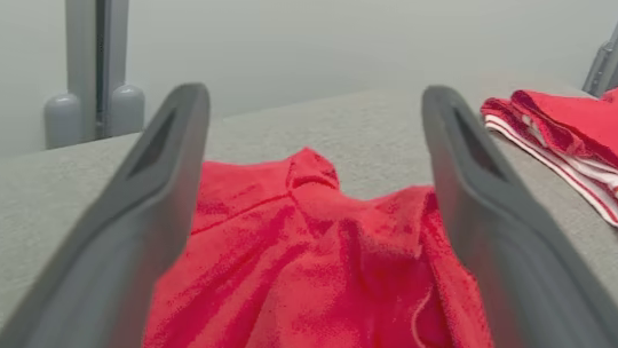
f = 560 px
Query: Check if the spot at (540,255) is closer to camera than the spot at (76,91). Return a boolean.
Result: true
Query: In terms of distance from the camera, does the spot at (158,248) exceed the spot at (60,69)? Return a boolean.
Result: false
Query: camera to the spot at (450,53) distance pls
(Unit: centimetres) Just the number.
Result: 87.1
